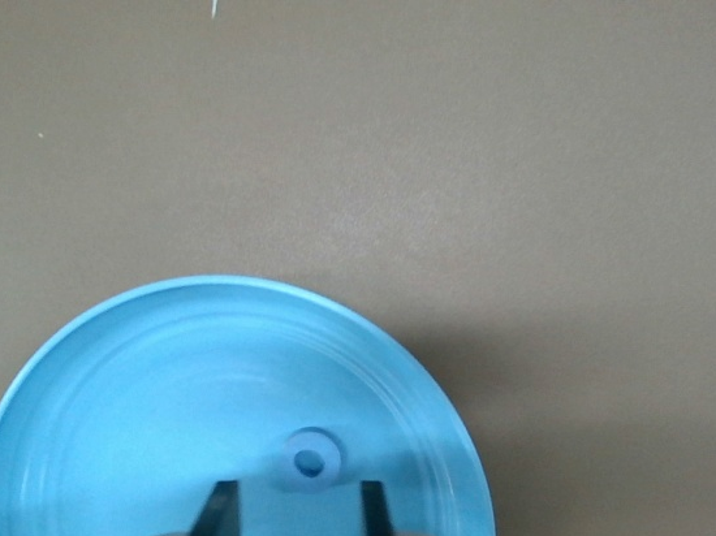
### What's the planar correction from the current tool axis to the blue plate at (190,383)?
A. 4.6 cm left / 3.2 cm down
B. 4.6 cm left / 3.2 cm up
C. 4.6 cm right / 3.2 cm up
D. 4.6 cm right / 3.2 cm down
B

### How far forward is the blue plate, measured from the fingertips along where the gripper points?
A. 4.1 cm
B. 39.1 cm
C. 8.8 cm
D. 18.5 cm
A

